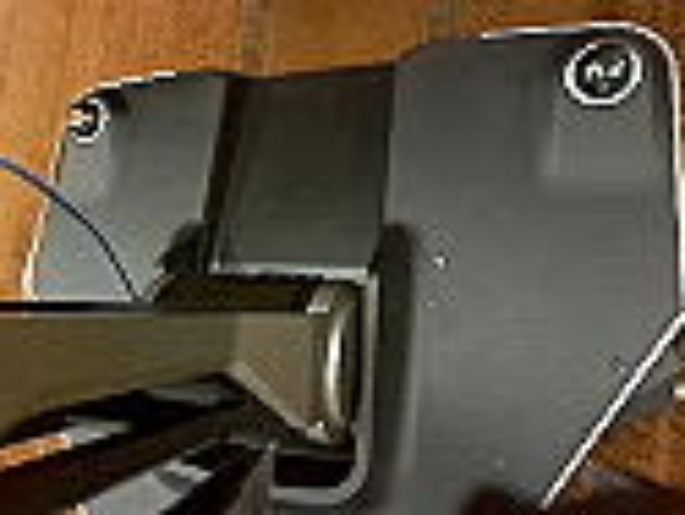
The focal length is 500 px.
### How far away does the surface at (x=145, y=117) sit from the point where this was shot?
About 56.4cm.

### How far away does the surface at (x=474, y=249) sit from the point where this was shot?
About 40.1cm.

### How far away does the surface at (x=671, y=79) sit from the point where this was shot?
About 38.9cm.

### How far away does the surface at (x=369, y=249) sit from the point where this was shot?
About 45.9cm.

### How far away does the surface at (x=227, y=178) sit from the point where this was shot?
About 53.2cm.

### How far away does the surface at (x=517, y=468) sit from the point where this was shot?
About 36.1cm.

